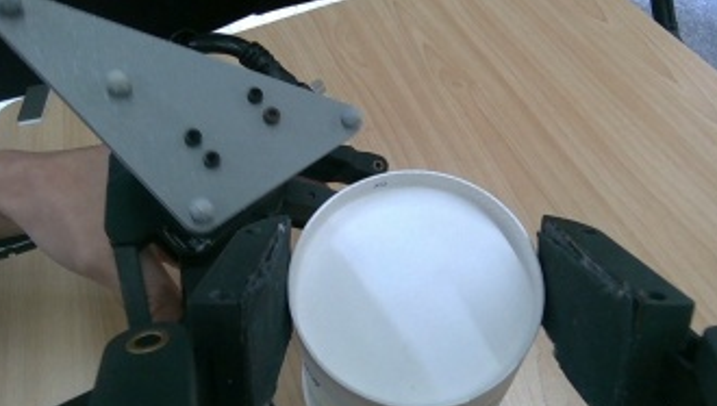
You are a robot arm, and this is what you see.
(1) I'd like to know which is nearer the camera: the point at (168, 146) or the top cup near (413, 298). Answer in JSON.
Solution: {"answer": "top cup near (413, 298)"}
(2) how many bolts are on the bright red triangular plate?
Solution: The triangular plate is grey, not red.
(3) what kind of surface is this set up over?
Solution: a light wood-grain tabletop
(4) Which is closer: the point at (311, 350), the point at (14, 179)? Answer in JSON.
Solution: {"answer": "point at (311, 350)"}
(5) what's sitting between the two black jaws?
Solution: a round white container
